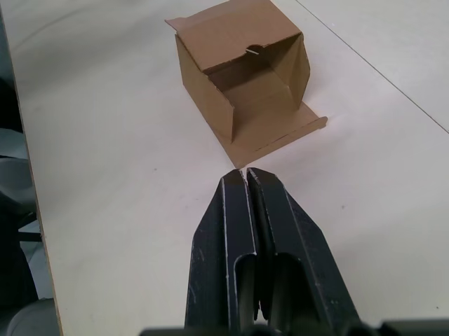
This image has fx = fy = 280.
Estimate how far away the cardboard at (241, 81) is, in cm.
28.0
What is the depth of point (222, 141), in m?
0.277
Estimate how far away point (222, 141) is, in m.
0.277
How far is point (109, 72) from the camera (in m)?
0.336
